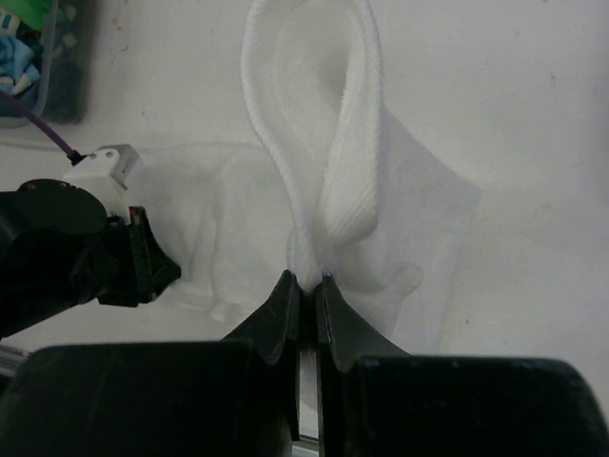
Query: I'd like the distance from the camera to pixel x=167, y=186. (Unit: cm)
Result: About 47 cm
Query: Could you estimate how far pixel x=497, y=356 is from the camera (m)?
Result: About 0.03 m
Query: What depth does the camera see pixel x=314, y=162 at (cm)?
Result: About 14 cm
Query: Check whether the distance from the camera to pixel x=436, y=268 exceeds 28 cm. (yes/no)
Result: Yes
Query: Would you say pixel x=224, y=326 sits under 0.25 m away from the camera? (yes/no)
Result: No
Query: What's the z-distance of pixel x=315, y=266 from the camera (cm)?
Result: About 13 cm
